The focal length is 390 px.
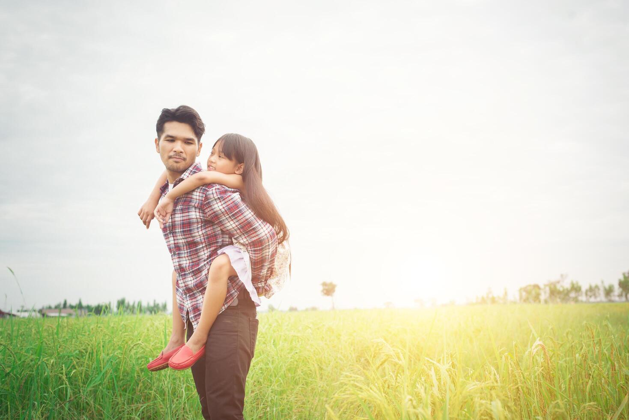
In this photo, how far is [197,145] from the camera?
9.08ft

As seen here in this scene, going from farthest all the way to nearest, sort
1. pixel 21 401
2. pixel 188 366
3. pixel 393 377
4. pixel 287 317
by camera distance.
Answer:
pixel 287 317, pixel 21 401, pixel 393 377, pixel 188 366

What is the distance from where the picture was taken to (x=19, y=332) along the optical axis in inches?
222

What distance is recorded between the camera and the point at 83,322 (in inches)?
229

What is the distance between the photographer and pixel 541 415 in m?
2.83

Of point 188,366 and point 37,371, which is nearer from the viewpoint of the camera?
point 188,366

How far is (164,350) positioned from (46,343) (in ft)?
11.7

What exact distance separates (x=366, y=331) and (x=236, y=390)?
5514mm

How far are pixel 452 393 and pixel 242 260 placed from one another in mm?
1715

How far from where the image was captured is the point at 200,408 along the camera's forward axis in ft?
14.0

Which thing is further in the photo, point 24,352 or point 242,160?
point 24,352

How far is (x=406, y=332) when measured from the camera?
7.01 meters

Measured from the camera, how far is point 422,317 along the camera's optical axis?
10141 millimetres

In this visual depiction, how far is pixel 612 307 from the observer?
17.5 metres

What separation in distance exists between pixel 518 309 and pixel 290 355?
1202 centimetres

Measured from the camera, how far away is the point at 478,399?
2.32 m

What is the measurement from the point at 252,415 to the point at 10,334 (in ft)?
13.0

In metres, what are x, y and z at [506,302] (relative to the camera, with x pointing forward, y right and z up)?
(18.77, 9.26, -4.46)

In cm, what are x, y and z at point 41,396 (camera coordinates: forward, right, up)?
(404, -283, -193)

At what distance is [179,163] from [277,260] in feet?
3.12

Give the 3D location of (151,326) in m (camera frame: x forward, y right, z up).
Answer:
(6.30, -2.64, -1.88)

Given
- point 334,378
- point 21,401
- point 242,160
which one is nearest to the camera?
point 242,160

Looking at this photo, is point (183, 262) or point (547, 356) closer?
point (183, 262)
